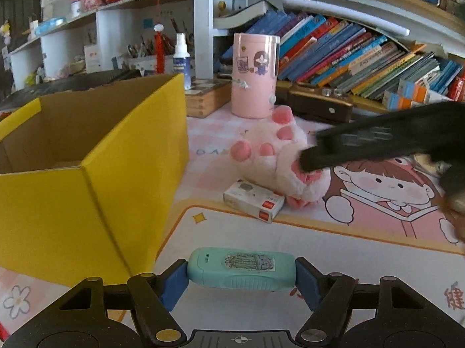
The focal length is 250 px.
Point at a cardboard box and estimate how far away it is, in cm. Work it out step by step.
Location: (245, 197)
Edge pixels: (228, 188), (279, 211)
Size in the image = √((279 - 228)² + (211 - 188)²) = 56 px
True size ≈ 5.5 cm
Depth = focal length · true size / size in the image = 250 · 5.5 / 56 = 24.6 cm
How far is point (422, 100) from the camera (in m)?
0.421
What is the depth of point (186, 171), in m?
0.297
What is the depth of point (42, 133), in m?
0.268
